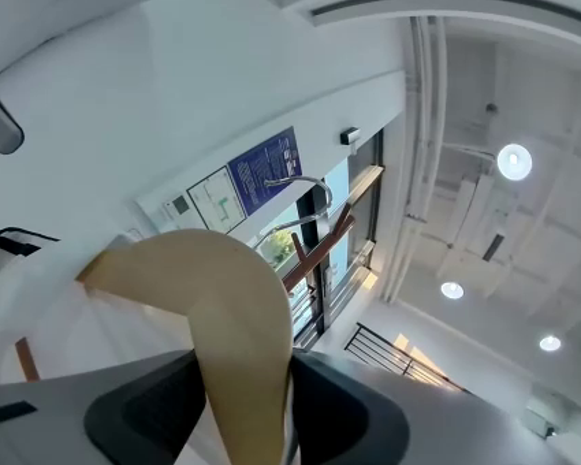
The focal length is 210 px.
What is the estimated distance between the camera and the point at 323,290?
10.111 feet

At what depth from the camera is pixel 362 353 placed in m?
4.992

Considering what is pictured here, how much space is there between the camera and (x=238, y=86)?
767 mm

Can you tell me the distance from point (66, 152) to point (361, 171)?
10.812 feet

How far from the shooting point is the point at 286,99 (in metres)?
0.983

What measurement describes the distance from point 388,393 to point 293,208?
1960 mm

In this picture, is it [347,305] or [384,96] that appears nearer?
[384,96]

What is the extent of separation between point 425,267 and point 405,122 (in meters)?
3.710

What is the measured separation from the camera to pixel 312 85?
1.088m

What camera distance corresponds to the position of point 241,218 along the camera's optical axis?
99.8cm

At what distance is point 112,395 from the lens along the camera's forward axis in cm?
3.5

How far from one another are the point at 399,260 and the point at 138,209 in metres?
5.053

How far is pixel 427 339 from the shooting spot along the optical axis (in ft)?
15.481

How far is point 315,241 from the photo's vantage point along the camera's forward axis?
2291mm

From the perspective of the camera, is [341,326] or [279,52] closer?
[279,52]

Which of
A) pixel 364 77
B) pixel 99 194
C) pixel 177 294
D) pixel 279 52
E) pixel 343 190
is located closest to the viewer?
pixel 177 294

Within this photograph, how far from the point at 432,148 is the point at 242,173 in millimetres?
3155

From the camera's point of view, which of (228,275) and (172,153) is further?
(172,153)

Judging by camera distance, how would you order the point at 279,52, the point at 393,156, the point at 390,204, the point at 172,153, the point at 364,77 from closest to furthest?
the point at 172,153 → the point at 279,52 → the point at 364,77 → the point at 393,156 → the point at 390,204

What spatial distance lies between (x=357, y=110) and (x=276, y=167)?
978mm

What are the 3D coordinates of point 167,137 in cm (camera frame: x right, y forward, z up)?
(-43.2, 63.0, 35.5)

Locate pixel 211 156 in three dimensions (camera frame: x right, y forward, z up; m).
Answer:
(-0.309, 0.765, 0.311)

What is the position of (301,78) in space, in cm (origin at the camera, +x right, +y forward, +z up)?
(8.9, 101.1, 84.2)
